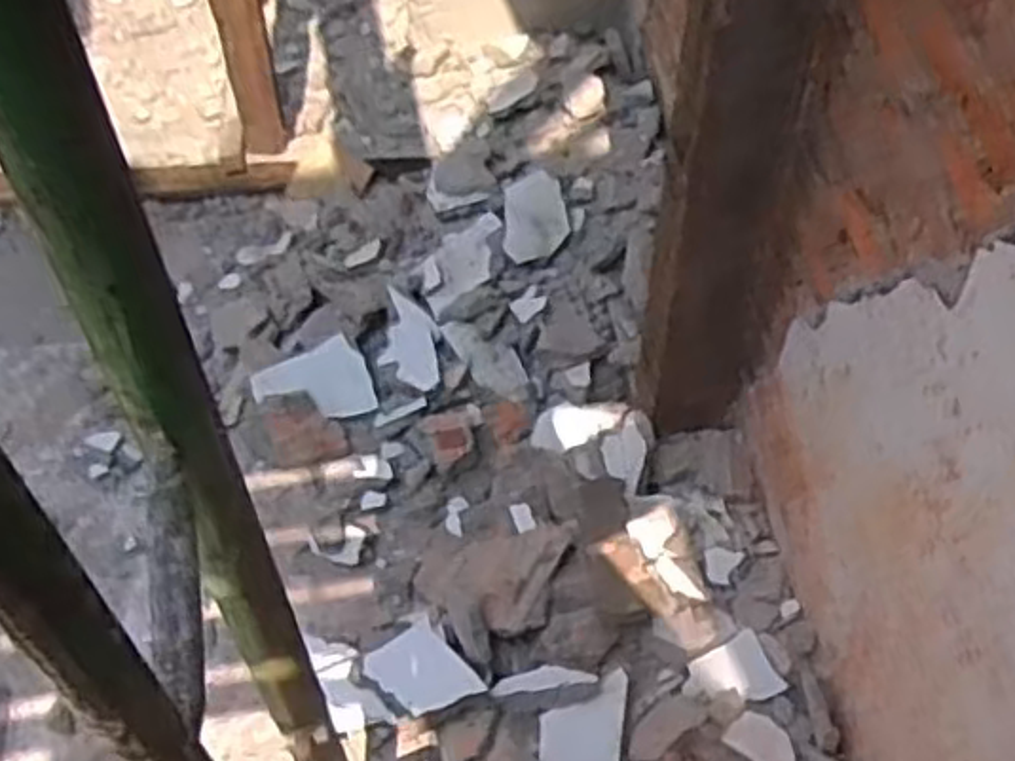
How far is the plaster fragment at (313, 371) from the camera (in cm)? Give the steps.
Edges: (250, 382), (373, 383)
Real size ≈ 18.5 cm
Size in pixels = √((373 − 250)² + (383 − 382)²) = 123 px
Focal length ≈ 1120 px
Depth = focal length × real size / size in pixels = 1120 × 18.5 / 123 = 168.5 cm
